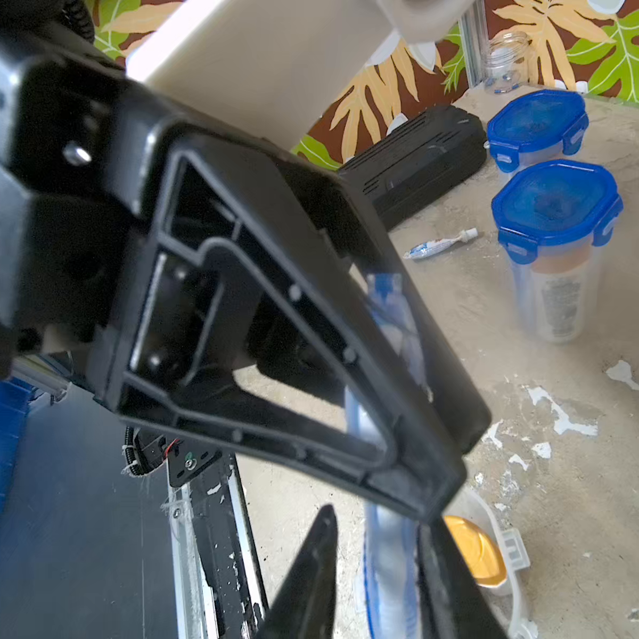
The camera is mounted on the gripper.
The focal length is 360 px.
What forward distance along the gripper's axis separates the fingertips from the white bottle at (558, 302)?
8.9 inches more.
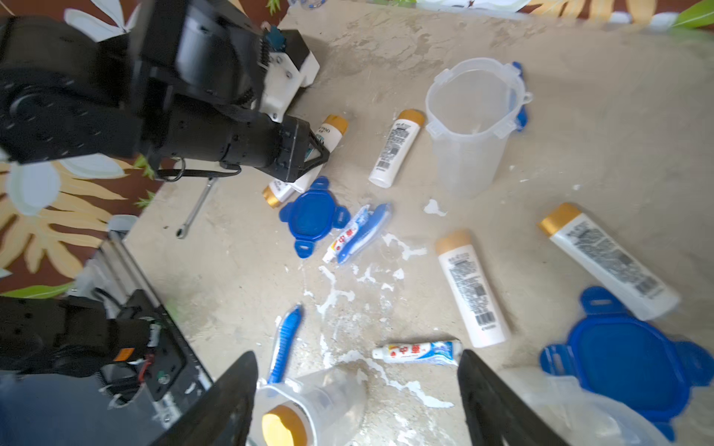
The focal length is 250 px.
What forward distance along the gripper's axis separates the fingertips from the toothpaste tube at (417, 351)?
5.2 inches more.
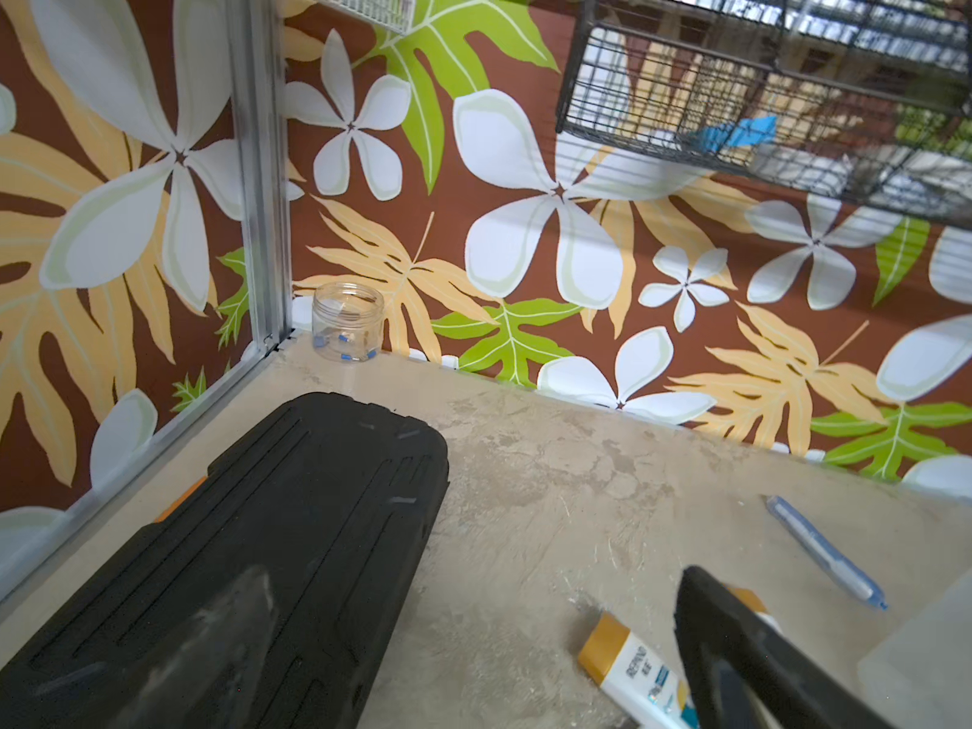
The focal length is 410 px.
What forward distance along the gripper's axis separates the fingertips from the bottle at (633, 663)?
3.4 inches more.
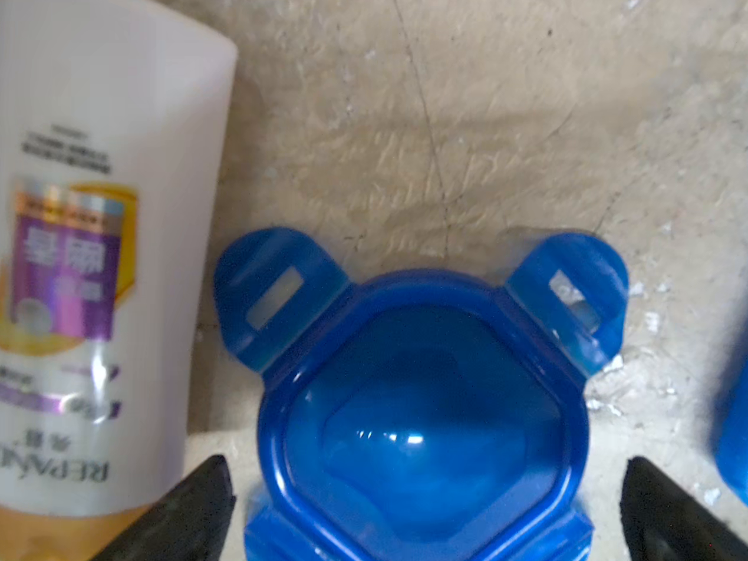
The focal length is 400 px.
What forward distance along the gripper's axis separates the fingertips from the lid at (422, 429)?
0.5 inches more.
